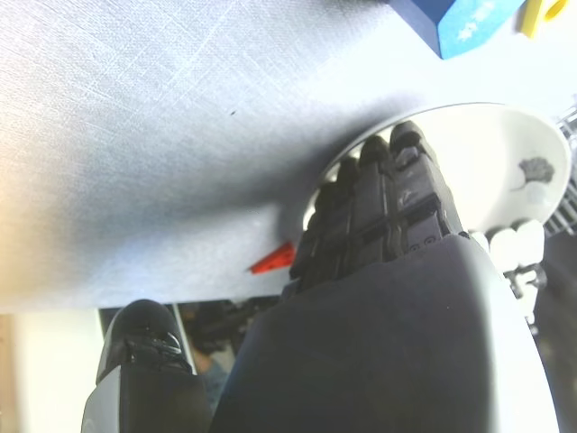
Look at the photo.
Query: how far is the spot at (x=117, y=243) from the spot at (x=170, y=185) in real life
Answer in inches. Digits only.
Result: 2.0
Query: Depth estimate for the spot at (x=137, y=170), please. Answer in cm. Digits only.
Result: 12.3
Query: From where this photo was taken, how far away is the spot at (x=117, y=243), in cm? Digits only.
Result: 16.1
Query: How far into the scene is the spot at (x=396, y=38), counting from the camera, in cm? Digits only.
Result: 12.5
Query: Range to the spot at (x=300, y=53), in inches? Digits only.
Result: 4.4
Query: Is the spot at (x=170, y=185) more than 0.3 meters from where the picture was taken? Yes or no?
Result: no
